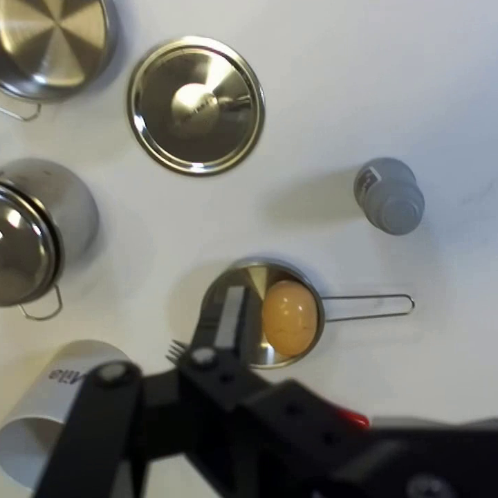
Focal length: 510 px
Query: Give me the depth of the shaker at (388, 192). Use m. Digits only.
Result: 0.312
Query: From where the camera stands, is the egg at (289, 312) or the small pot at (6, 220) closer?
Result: small pot
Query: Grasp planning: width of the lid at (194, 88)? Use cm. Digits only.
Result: 9.7
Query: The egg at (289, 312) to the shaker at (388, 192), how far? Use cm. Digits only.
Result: 12.7
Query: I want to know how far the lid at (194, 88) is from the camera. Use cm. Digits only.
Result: 36.0
